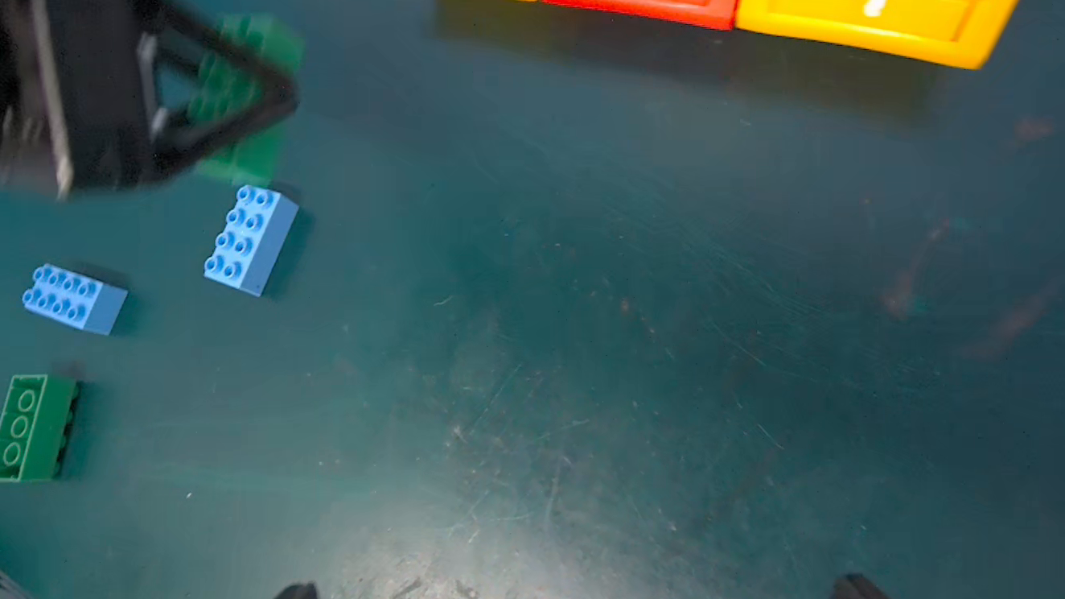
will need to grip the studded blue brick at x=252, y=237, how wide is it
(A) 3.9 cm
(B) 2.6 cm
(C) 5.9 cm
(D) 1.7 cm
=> A
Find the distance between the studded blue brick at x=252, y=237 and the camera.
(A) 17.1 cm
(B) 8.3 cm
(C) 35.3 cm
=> C
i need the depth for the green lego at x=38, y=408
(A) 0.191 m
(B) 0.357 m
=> B
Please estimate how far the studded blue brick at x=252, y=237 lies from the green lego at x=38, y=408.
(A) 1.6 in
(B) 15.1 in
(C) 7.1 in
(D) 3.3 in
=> C
